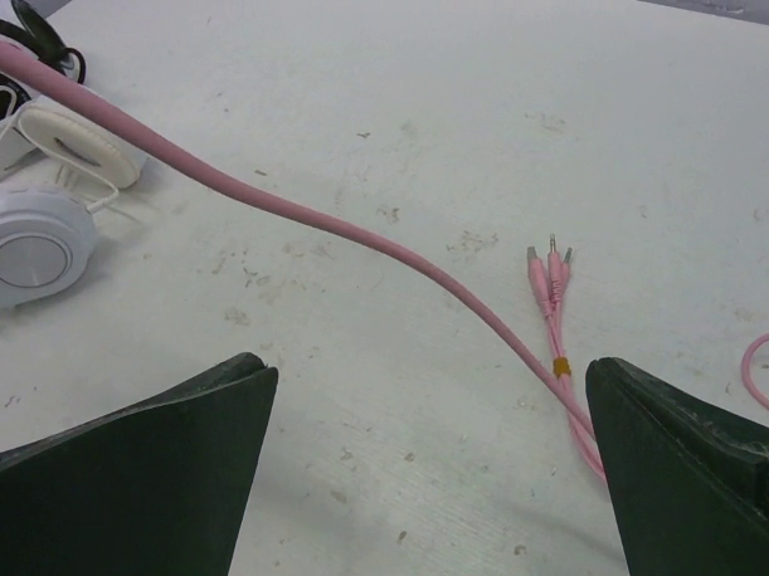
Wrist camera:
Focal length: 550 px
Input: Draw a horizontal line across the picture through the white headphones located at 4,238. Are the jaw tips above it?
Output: No.
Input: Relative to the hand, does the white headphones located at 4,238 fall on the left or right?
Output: Left.
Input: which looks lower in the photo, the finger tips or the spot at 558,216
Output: The finger tips.
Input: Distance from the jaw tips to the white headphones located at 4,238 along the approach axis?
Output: ~17.3 centimetres.
